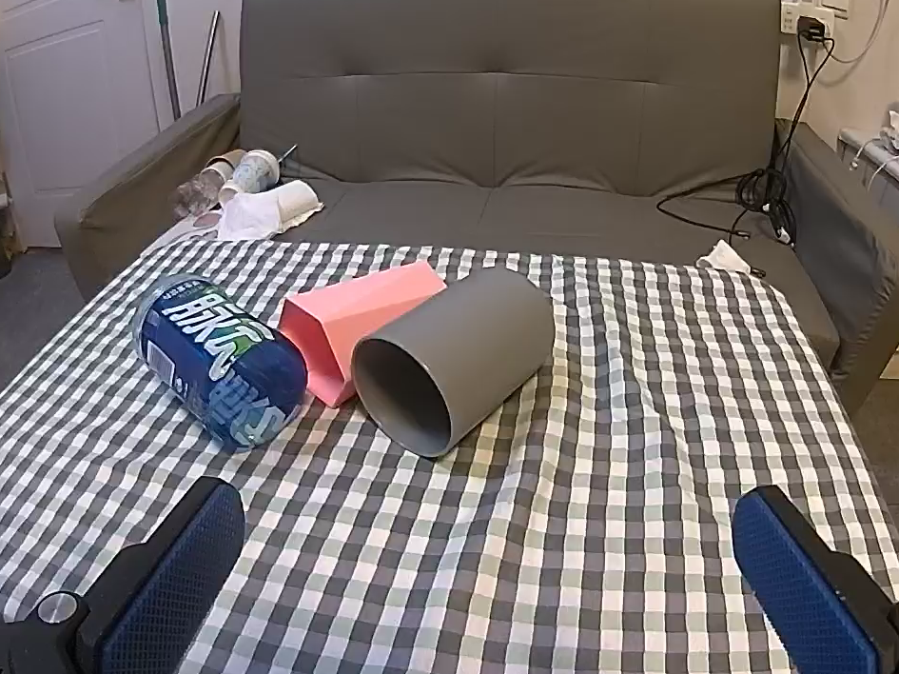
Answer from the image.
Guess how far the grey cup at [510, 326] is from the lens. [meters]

Depth: 0.31 m.

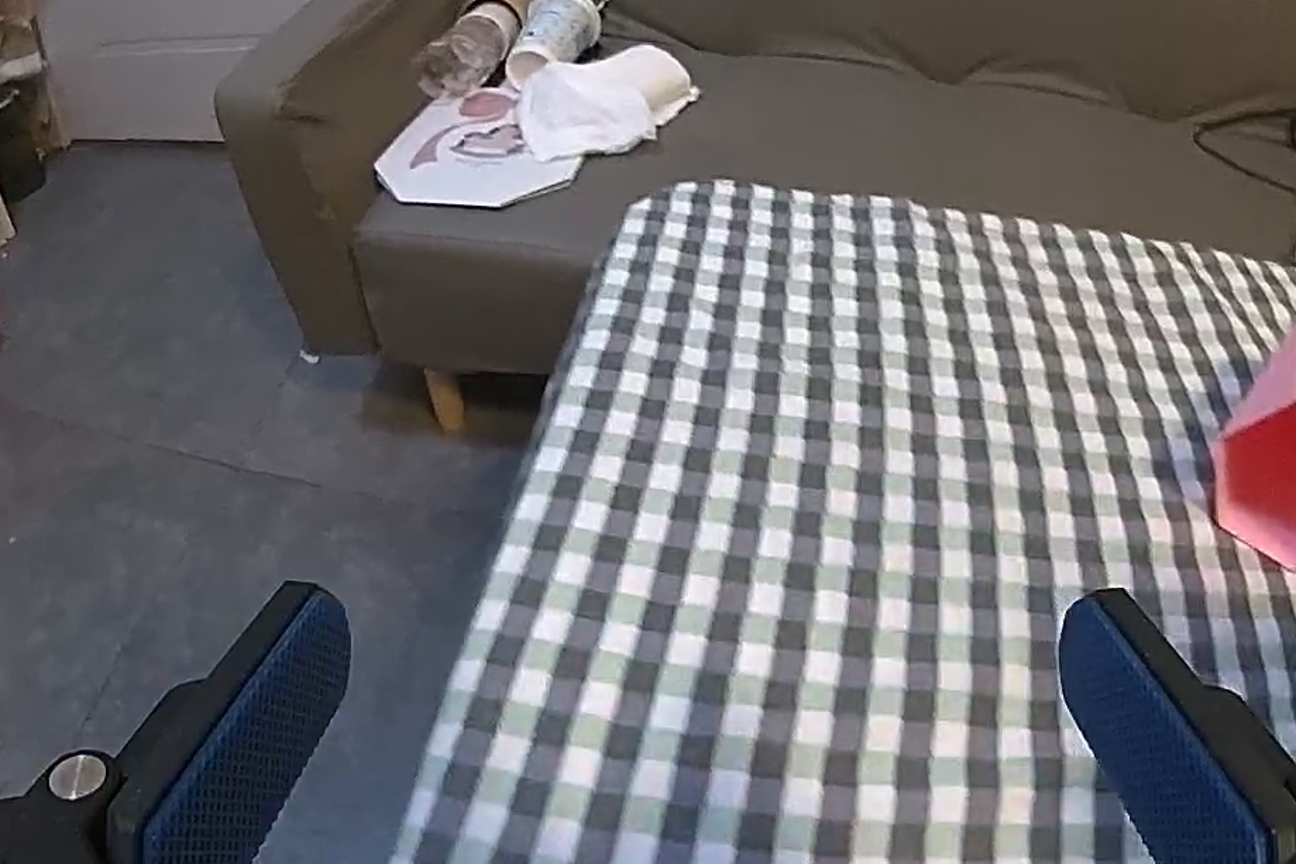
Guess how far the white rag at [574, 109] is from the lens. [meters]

Depth: 0.85 m.

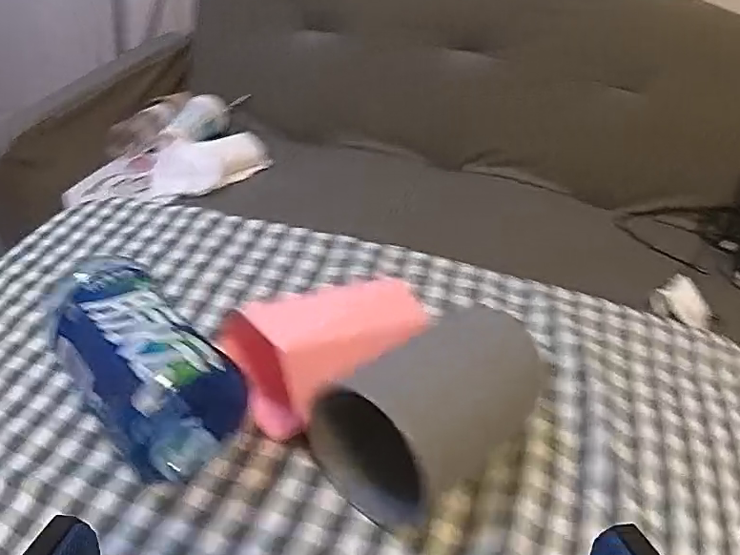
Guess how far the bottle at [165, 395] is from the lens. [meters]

Depth: 0.23 m.

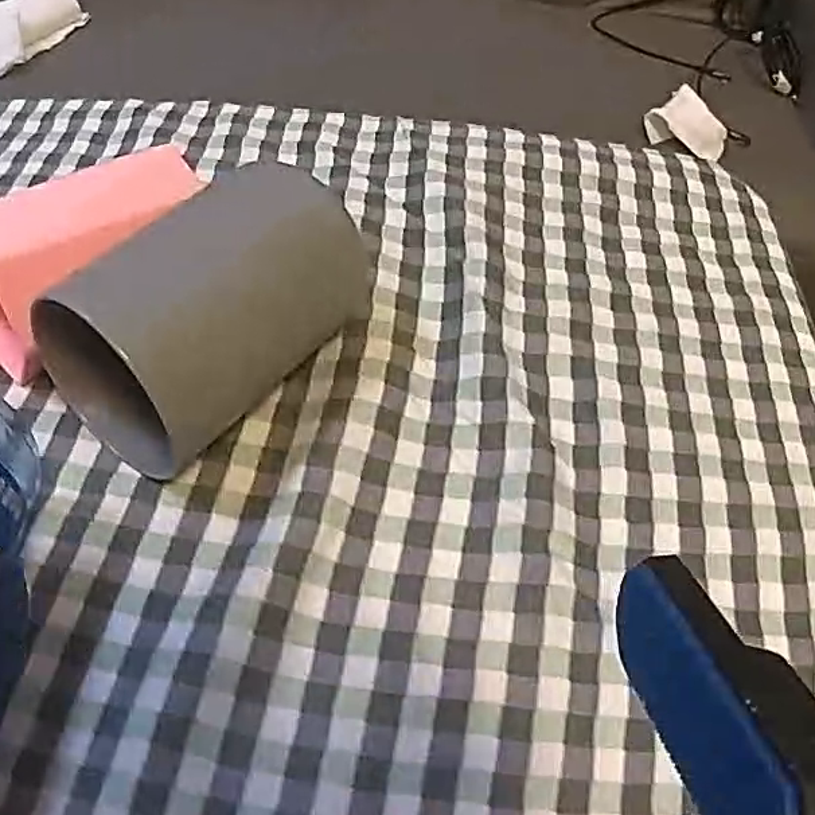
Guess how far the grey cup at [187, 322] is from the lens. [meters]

Depth: 0.24 m.

